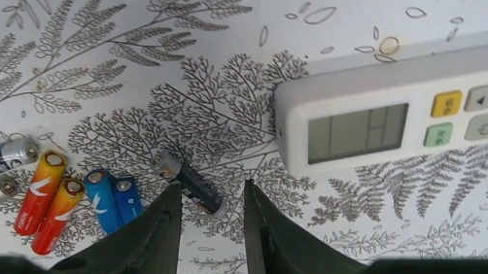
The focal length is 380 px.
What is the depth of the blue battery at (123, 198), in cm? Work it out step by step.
Actual size ≈ 1.1 cm
Edge pixels: (114, 201), (139, 195)
Apparent size = √((139 - 114)² + (201 - 195)²) = 26 px
Depth = focal length · actual size / apparent size = 380 · 1.1 / 26 = 16.1 cm
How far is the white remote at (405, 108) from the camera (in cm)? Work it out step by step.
Actual size ≈ 3.7 cm
Edge pixels: (397, 63), (413, 154)
Apparent size = √((413 - 397)² + (154 - 63)²) = 92 px
Depth = focal length · actual size / apparent size = 380 · 3.7 / 92 = 15.3 cm
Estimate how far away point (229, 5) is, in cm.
12.8
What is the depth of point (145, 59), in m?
0.136
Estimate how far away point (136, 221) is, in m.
0.103
